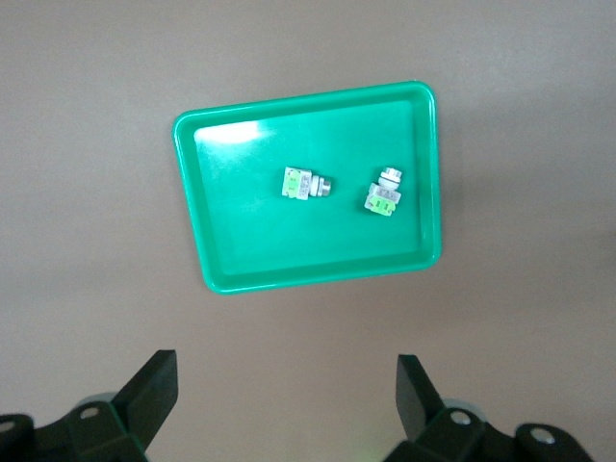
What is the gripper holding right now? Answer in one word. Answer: Nothing
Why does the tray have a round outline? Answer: It's rectangular, with rounded corners.
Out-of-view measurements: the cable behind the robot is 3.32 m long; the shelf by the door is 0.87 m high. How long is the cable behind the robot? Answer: 3.32 m
Give the depth of point 158,107 relative to the camera. Measure in cm. Answer: 48.3 cm
Which is farther out, point 168,445 or the green tray near 232,221? Answer: point 168,445
Point 218,163 and point 99,384: which of them is farther from the lens? Answer: point 99,384
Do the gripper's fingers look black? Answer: Yes, both of the gripper's fingers look black.
